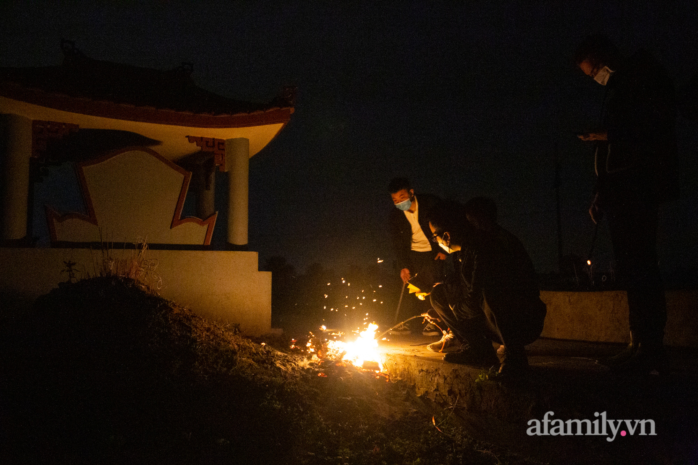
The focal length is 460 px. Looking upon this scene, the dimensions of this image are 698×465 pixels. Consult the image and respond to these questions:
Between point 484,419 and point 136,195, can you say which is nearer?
point 484,419

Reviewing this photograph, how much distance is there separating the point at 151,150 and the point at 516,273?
5609 mm

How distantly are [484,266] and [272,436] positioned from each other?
204 centimetres

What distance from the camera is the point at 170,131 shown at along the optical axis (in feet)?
23.6

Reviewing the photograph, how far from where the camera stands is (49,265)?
19.4ft

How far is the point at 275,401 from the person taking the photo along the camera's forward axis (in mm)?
3666

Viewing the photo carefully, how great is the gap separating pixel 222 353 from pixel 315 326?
4.00 meters

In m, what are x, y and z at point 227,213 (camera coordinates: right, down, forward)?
(-1.89, -0.30, 7.21)

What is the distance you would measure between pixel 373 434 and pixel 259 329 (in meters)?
3.48

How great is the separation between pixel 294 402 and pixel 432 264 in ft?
10.0

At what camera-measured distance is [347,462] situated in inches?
124

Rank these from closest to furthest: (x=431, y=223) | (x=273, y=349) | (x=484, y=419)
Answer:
1. (x=484, y=419)
2. (x=431, y=223)
3. (x=273, y=349)

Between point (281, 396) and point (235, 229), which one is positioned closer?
point (281, 396)

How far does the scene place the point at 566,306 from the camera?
19.3ft

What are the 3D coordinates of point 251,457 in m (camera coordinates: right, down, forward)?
(-0.62, 1.44, 2.96)

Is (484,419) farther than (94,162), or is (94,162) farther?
(94,162)

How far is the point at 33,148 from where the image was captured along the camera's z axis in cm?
640

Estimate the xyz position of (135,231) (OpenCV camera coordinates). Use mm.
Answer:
(-3131, -10, 6793)

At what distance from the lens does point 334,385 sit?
4344 mm

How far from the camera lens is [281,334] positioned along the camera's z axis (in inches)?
268

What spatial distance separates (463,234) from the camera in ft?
13.9

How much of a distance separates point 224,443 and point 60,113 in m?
5.50

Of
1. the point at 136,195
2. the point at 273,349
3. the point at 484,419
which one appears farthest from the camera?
the point at 136,195
